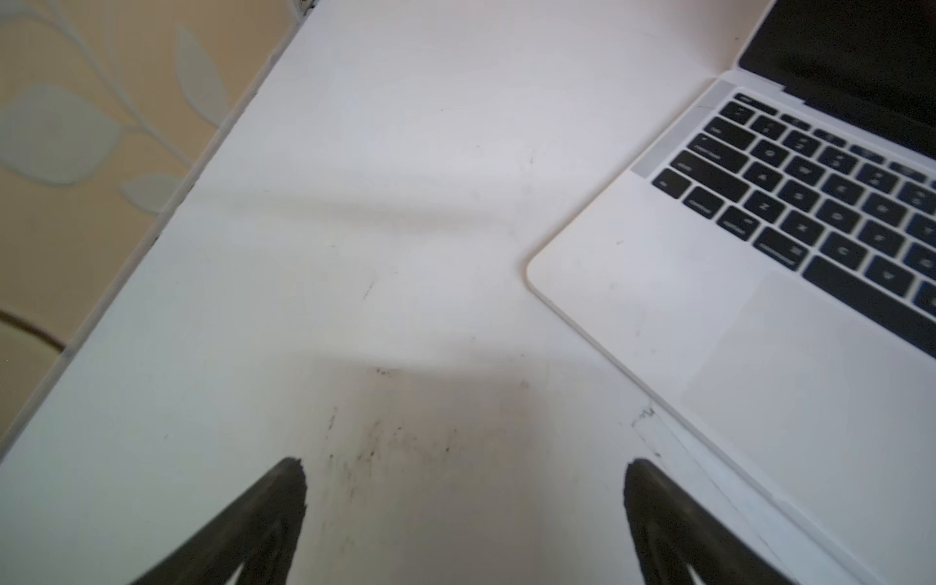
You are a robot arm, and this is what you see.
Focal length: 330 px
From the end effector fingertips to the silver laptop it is 160mm.
